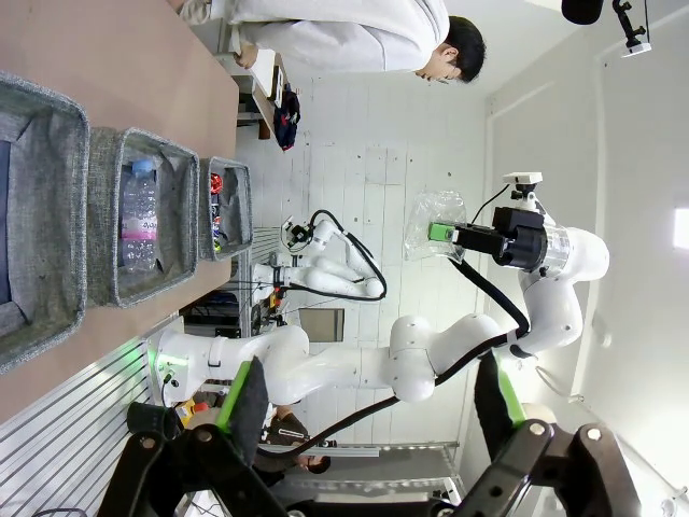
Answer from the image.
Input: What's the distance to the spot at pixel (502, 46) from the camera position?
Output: Roughly 236.3 cm
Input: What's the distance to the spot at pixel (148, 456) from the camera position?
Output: Roughly 8.8 cm
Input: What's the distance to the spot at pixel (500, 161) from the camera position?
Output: Roughly 328.4 cm
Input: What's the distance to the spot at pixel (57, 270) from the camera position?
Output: Roughly 32.5 cm
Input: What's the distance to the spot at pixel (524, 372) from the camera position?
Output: Roughly 266.0 cm
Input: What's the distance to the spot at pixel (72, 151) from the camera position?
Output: Roughly 30.2 cm
